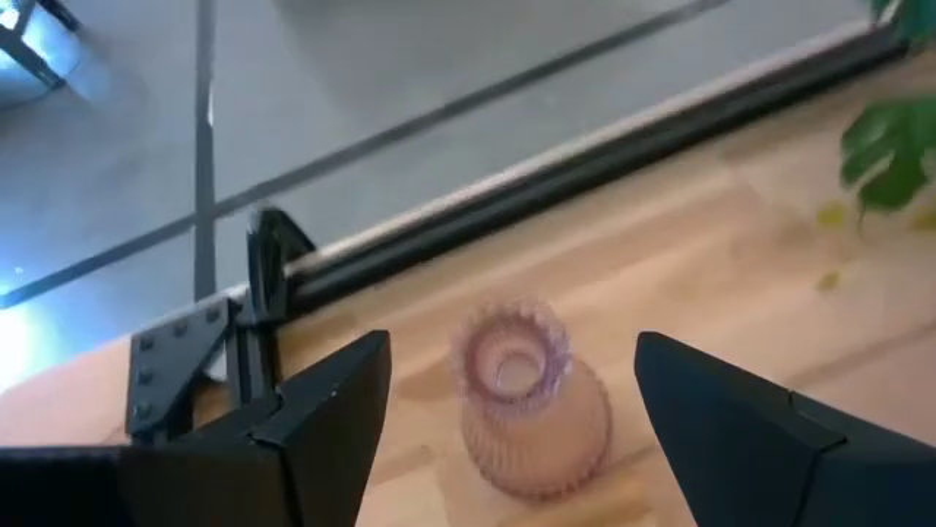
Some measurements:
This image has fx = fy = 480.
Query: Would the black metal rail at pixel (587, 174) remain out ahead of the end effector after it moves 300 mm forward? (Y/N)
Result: N
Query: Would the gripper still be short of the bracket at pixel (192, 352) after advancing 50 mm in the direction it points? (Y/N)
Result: Y
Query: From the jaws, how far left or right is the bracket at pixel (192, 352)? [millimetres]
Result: 140 mm to the left
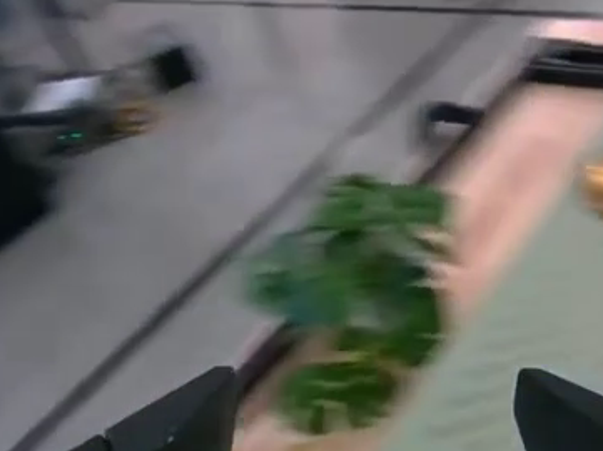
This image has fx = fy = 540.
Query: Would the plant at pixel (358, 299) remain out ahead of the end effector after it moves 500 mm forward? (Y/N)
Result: N
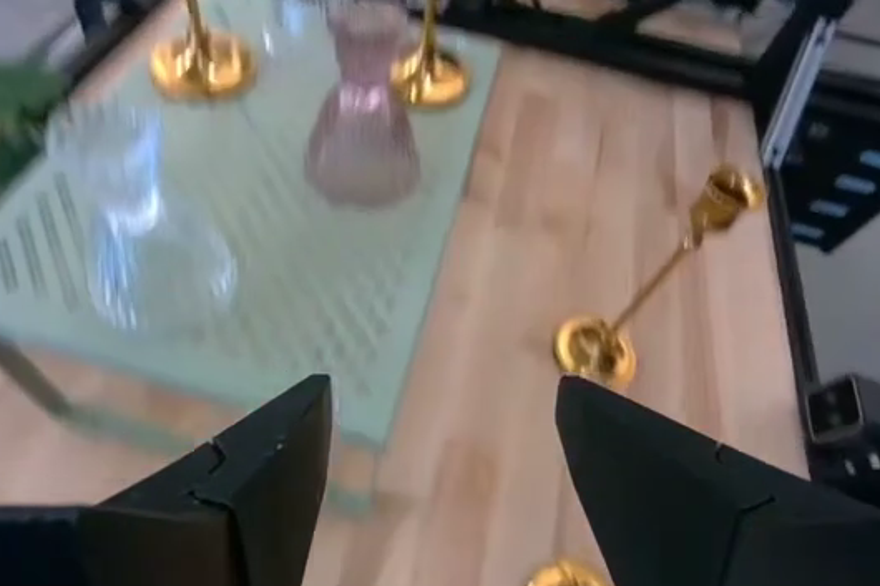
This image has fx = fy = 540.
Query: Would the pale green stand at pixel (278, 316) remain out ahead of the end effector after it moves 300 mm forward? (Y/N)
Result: N
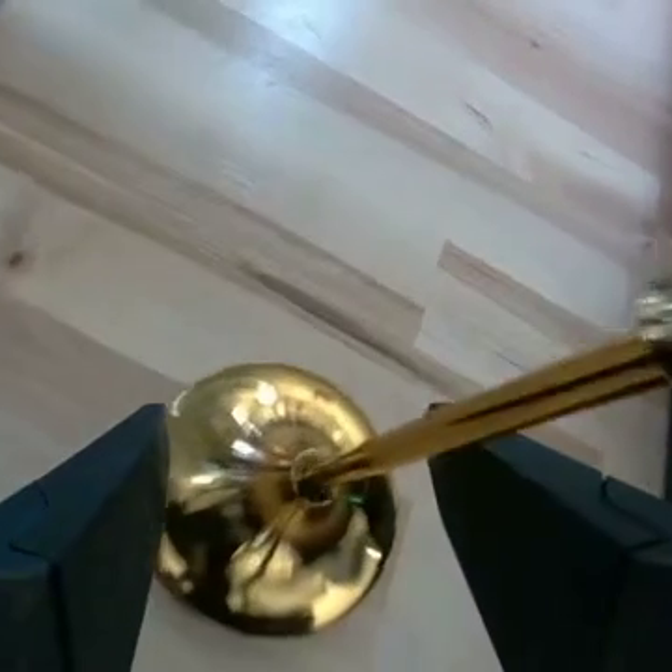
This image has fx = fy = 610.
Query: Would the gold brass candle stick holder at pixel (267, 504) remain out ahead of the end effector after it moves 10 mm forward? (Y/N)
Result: Y
